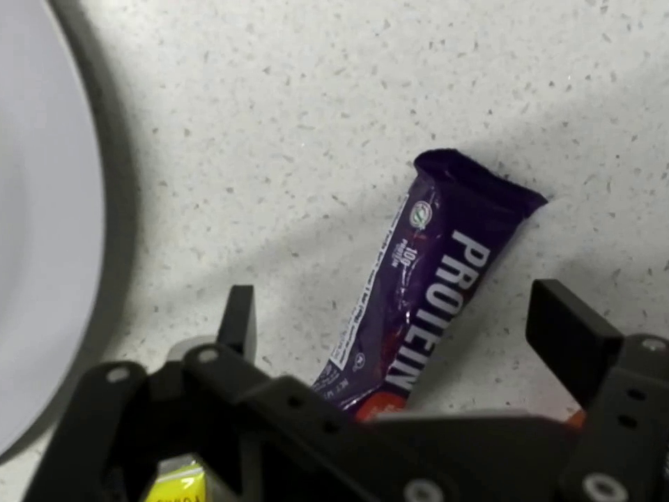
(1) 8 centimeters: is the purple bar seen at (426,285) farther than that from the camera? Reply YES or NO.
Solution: YES
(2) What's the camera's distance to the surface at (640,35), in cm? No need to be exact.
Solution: Approximately 19 centimeters.
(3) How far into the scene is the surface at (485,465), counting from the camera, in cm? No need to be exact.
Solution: It's roughly 8 centimeters from the lens.
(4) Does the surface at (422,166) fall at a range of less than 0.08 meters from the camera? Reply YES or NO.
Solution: NO
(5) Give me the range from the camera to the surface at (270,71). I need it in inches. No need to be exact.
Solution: The depth is 7 inches.
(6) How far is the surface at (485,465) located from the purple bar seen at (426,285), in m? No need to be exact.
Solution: About 0.09 meters apart.
